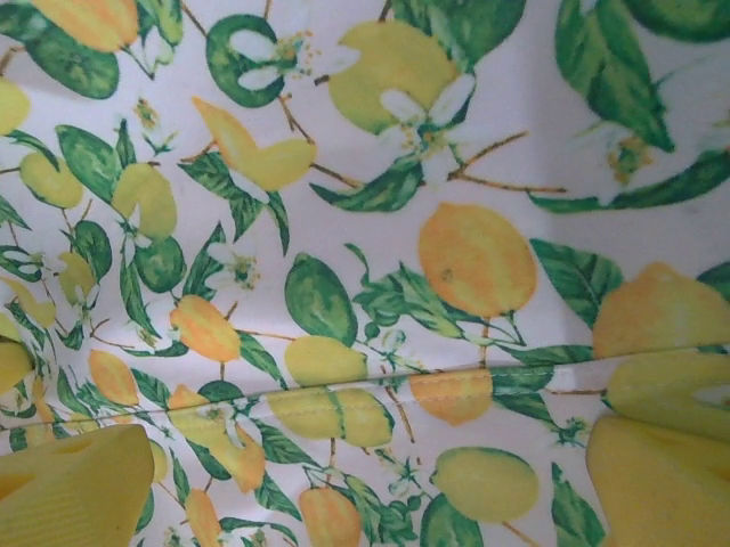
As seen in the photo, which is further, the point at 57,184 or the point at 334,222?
the point at 57,184

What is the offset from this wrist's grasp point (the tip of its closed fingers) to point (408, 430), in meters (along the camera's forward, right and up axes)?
(0.018, 0.010, -0.004)

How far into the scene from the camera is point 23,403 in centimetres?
20.8

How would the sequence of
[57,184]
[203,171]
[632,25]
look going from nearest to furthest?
1. [632,25]
2. [203,171]
3. [57,184]

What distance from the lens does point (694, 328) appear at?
78mm

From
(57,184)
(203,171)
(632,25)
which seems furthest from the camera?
(57,184)

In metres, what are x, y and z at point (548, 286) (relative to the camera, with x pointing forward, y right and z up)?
(0.085, 0.035, -0.002)

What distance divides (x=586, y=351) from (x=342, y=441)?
2.71 inches

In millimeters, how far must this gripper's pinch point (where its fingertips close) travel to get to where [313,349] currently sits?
32

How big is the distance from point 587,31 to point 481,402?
74 mm

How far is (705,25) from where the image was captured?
65 millimetres

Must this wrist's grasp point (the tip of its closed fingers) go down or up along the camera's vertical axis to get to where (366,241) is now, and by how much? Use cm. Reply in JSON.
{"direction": "up", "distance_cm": 4.3}

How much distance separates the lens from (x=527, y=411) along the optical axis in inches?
3.78

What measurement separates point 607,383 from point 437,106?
0.206ft

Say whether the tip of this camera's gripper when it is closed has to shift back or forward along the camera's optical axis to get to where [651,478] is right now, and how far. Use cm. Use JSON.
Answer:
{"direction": "back", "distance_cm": 1.8}

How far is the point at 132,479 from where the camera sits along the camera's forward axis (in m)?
0.088

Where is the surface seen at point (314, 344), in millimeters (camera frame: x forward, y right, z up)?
(116, -14, -18)

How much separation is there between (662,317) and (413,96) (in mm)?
60

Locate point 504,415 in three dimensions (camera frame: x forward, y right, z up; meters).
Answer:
(0.099, 0.031, -0.032)

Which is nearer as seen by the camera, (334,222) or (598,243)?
(598,243)

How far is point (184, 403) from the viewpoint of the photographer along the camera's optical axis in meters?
0.149

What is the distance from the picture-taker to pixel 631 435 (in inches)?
3.19

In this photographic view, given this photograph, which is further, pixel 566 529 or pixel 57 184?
pixel 57 184

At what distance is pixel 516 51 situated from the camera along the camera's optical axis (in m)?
0.073

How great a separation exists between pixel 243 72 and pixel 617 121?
0.075m

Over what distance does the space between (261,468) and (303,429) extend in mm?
27

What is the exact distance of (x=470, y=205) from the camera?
0.282ft
